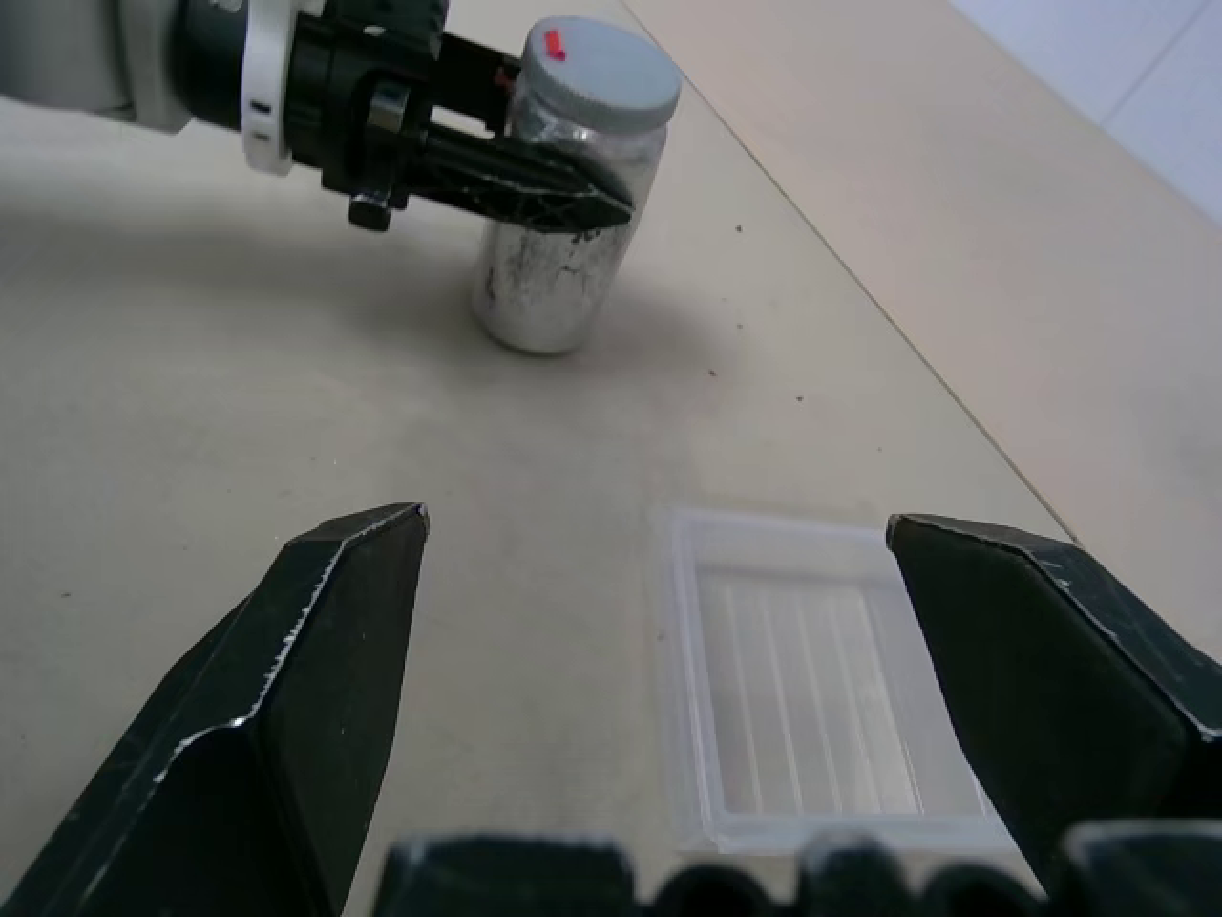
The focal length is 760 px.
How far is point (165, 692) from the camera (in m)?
0.061
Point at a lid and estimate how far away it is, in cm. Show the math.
Pixel: (596, 71)
Endpoints: (523, 50), (677, 102)
Size in pixels = √((677 − 523)² + (102 − 50)²) = 163 px
Actual size ≈ 5.0 cm
Distance = focal length × actual size ÷ size in pixels = 760 × 5.0 ÷ 163 = 23.3 cm
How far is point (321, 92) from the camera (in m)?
0.212
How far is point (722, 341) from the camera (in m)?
0.333
